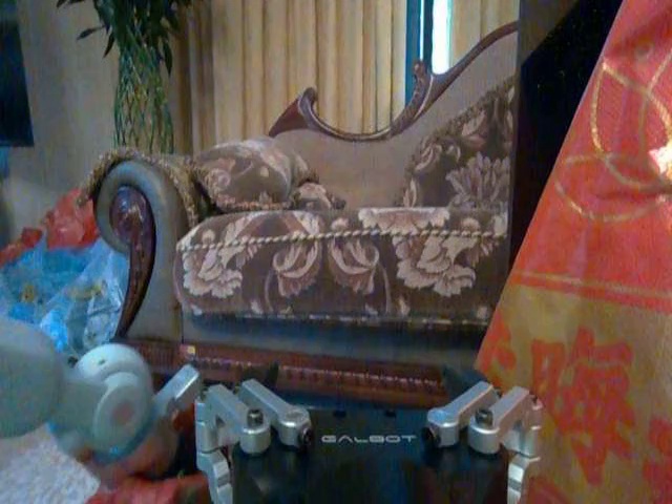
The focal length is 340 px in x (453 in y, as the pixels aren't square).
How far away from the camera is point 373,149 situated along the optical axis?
5.779 ft

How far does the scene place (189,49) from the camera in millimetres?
2664

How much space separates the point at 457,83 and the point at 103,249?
1655 mm

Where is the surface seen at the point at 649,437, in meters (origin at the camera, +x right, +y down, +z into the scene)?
(0.107, 0.046, 0.118)

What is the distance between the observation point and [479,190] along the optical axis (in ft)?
4.42

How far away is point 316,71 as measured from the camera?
239.8 cm

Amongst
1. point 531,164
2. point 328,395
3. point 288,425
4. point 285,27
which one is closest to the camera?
point 288,425

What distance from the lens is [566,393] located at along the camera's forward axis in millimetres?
149

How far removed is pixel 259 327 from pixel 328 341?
212 millimetres

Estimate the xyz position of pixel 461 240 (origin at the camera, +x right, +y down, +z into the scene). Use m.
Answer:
(0.293, -0.033, 0.821)

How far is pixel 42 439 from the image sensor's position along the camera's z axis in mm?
966

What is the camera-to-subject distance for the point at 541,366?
16.2cm

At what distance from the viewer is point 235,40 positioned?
8.387ft

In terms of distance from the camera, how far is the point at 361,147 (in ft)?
5.83

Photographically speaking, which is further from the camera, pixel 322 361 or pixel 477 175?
pixel 477 175

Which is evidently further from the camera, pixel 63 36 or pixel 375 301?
pixel 63 36

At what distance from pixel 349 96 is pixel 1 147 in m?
2.01

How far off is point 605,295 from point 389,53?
2.35 meters

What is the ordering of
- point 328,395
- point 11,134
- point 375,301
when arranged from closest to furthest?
1. point 375,301
2. point 328,395
3. point 11,134

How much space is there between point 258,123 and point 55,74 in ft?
4.04

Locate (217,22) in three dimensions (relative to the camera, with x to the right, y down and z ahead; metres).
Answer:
(-0.923, -1.345, 2.568)

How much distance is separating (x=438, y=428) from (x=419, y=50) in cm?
235.9

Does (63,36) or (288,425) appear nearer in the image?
(288,425)
